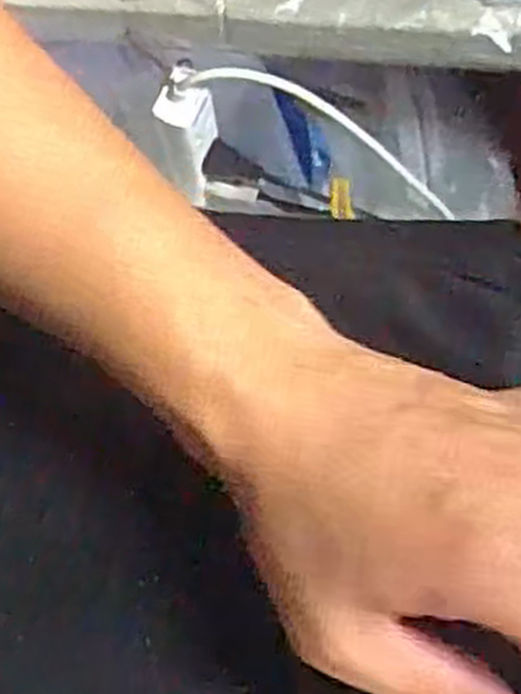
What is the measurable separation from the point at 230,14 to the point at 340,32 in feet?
0.213

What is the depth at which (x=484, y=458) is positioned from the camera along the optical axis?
0.870ft

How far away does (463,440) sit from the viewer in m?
0.268

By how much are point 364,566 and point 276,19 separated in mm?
378

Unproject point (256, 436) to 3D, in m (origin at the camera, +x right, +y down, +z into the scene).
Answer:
(-0.001, 0.024, 0.272)

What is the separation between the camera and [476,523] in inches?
9.92

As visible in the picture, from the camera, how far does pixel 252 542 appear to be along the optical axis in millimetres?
286

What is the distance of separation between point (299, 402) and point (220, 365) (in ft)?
0.080

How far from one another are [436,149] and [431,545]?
21.24 inches

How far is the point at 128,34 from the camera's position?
57.3 centimetres

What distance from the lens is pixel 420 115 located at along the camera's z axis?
72.3 centimetres

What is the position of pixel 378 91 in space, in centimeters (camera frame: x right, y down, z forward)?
(8.8, -19.2, 70.9)

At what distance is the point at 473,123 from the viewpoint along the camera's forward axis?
720mm

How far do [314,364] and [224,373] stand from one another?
0.090 feet

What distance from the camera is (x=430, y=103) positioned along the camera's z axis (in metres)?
0.710

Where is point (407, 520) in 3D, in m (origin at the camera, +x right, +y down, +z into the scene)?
(0.038, 0.044, 0.257)

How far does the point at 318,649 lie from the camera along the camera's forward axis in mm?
278
